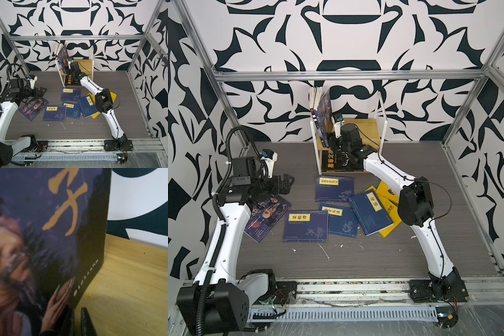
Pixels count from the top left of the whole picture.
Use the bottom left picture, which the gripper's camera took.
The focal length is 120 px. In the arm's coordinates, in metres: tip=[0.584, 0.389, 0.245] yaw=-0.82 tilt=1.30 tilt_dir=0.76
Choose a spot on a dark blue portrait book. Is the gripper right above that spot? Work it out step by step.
Dark blue portrait book: pixel (10, 214)
Spot straight below the gripper: (77, 317)
Error right in the image: about -0.019 m
Error up in the image: about 0.004 m
Image right, in the arm's axes = (cos(yaw), sin(yaw)) = (cos(-0.82), sin(-0.82)) = (0.682, -0.731)
Image up, in the arm's axes = (-sin(yaw), cos(yaw)) = (0.731, 0.682)
Move = error right * image right + error up * image up = -0.019 * (0.682, -0.731) + 0.004 * (0.731, 0.682) = (-0.010, 0.017) m
Target = tip + move = (0.584, 0.389) + (-0.010, 0.017) = (0.574, 0.406) m
Length of the move = sqrt((-0.010)^2 + 0.017^2) = 0.01972 m
Lined up (within 0.02 m)? 0.01972 < 0.02, so yes
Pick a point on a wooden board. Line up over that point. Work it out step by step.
Wooden board: pixel (160, 294)
Spot straight below the gripper: (77, 317)
Error right in the image: about 0.082 m
Error up in the image: about 0.016 m
Image right, in the arm's axes = (cos(yaw), sin(yaw)) = (cos(-0.82), sin(-0.82)) = (0.682, -0.731)
Image up, in the arm's axes = (-sin(yaw), cos(yaw)) = (0.731, 0.682)
Move = error right * image right + error up * image up = 0.082 * (0.682, -0.731) + 0.016 * (0.731, 0.682) = (0.068, -0.049) m
Target = tip + move = (0.584, 0.389) + (0.068, -0.049) = (0.652, 0.340) m
Length of the move = sqrt(0.068^2 + (-0.049)^2) = 0.084 m
Lined up before moving (within 0.02 m)? 0.084 >= 0.02, so no
